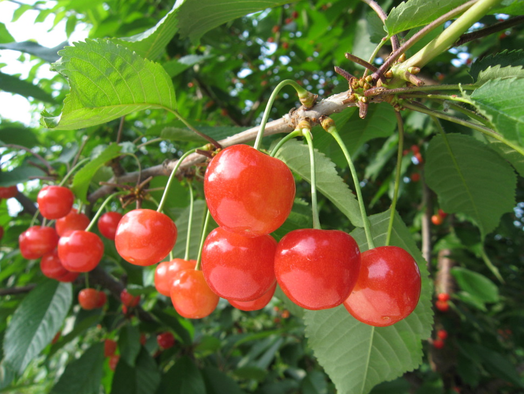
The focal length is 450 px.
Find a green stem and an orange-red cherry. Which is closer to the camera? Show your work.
Green stem: pixel (397, 177), depth ≈ 14.2 cm
Orange-red cherry: pixel (248, 191), depth ≈ 10.4 cm
Comparison: 10.4 < 14.2
Answer: orange-red cherry
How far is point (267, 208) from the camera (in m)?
0.105
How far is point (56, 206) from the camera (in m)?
0.203
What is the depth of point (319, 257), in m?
0.106
